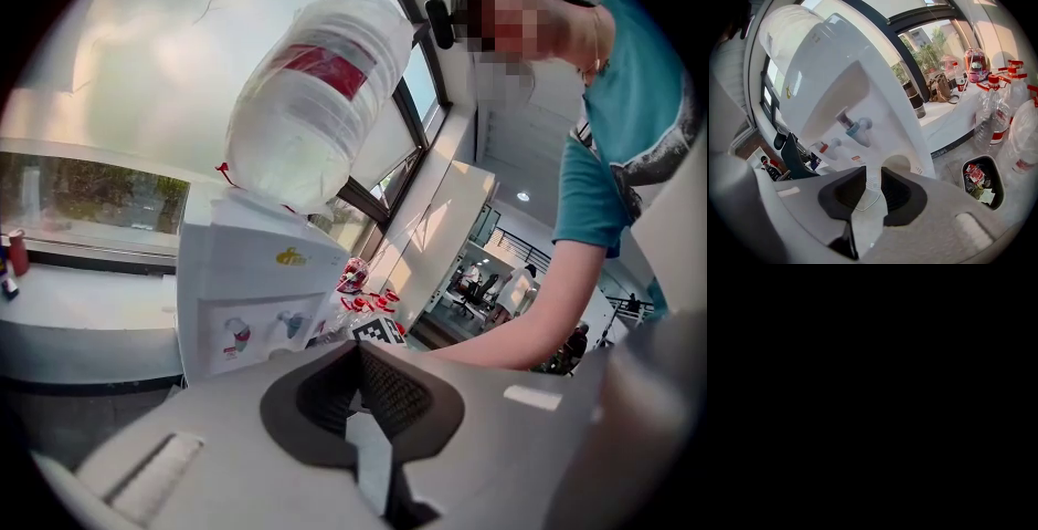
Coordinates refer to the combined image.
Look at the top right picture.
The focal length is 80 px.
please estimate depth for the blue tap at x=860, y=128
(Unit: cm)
Somewhere near 12.0 centimeters.
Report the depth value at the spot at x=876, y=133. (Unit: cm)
Close to 16.7 centimeters.
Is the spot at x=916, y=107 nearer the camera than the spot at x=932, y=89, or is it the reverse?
Looks like the spot at x=916, y=107.
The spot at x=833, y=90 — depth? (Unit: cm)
Looks like 10.0 centimeters.
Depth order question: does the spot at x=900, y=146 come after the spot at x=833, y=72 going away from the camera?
yes
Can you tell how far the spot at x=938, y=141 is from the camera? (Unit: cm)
Depth: 44.6 centimeters.
